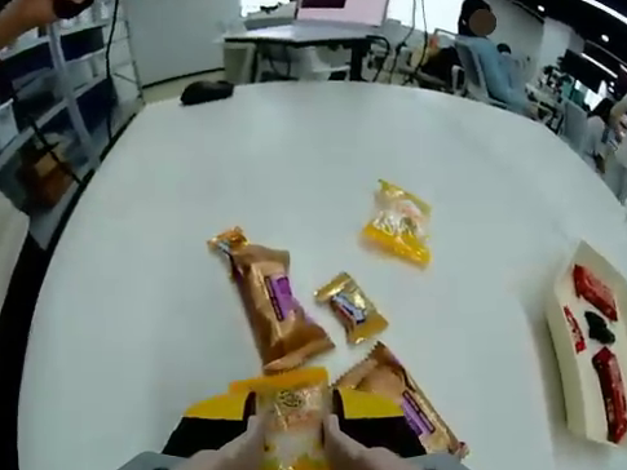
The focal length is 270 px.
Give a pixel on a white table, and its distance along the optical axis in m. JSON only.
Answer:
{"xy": [199, 178], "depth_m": 0.249}

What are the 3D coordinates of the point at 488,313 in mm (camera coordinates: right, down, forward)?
(127, 52, 163)

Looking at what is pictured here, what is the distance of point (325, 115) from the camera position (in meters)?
0.363

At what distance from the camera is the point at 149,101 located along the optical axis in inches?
111.99

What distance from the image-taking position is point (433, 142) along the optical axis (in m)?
0.335

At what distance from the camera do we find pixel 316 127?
0.333 m

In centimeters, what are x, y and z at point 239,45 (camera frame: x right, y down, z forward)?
(-45.0, -127.2, 144.8)

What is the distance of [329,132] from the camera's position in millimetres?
324

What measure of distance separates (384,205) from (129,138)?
0.374 metres

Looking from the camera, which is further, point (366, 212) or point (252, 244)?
point (366, 212)

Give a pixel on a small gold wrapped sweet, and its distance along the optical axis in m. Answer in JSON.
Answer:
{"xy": [350, 306], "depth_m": 0.157}

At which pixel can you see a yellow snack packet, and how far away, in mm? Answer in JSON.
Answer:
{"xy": [292, 443], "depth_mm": 89}

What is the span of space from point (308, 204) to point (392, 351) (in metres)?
0.133

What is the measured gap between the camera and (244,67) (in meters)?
1.582

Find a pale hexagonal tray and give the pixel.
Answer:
(574, 366)

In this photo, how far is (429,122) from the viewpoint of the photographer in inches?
15.38

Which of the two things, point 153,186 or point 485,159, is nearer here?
point 153,186

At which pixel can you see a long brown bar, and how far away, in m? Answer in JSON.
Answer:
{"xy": [268, 301], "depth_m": 0.142}

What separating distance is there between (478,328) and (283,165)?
0.729 feet

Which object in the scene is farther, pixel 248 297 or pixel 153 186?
pixel 153 186

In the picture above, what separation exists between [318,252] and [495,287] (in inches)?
5.65

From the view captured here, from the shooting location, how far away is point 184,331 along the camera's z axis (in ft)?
0.471
